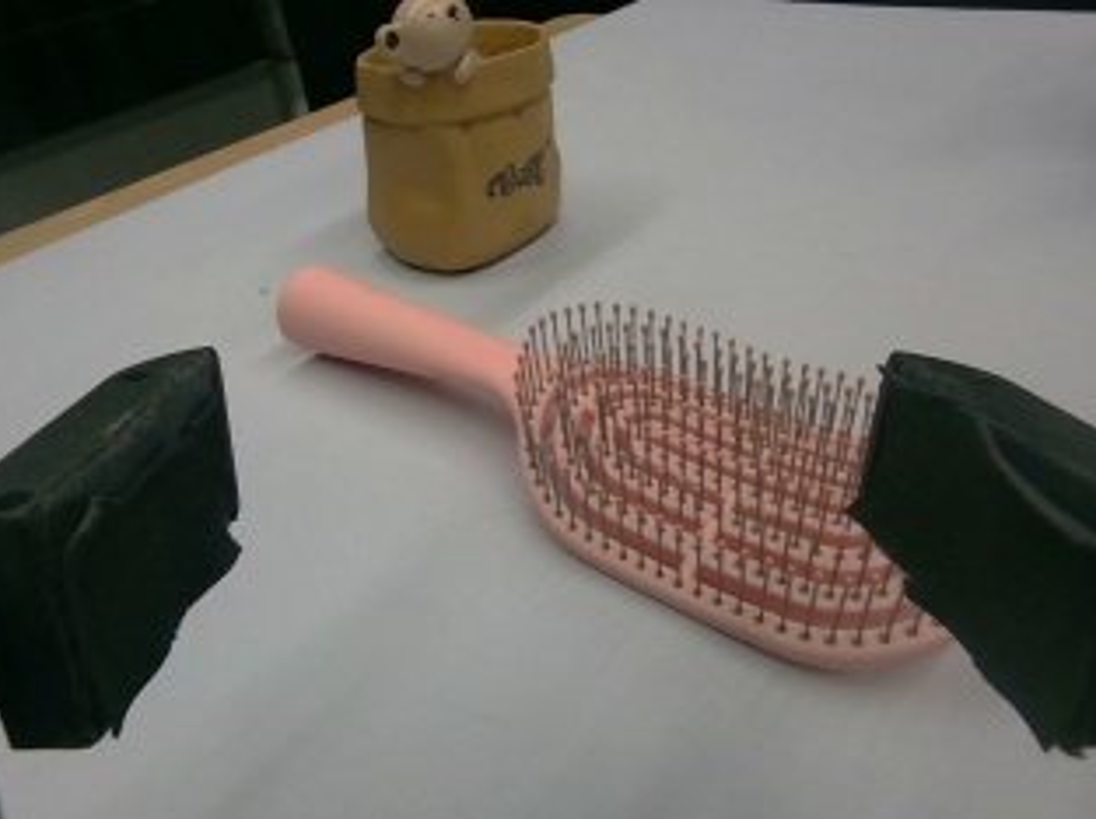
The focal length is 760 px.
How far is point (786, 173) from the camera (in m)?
0.361
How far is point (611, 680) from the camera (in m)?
0.165
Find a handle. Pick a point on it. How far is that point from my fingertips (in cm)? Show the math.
Where the fingertips would meet: at (530, 387), depth ≈ 10.8 cm
Handle: at (344, 320), depth ≈ 25.6 cm
Forward = object depth - fingertip depth = 25.6 - 10.8 = 14.8 cm
Right of the fingertips ≈ -5.6 cm
Down from the fingertips ≈ -2.9 cm
Straight-line distance = sqrt(forward^2 + right^2 + down^2) = sqrt(14.8^2 + (-5.6)^2 + (-2.9)^2) = 16.1 cm
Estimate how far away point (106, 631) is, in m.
0.071
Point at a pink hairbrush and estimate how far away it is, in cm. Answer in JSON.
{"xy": [691, 439], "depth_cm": 20.2}
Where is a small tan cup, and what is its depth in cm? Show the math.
Position in the image: (456, 138)
Opposite edges: (366, 154), (554, 140)
Span in the image = sqrt((554 - 366)^2 + (154 - 140)^2) = 189 px
Actual span ≈ 7.6 cm
Depth = focal length * actual span / span in the image = 760 * 7.6 / 189 = 30.6 cm
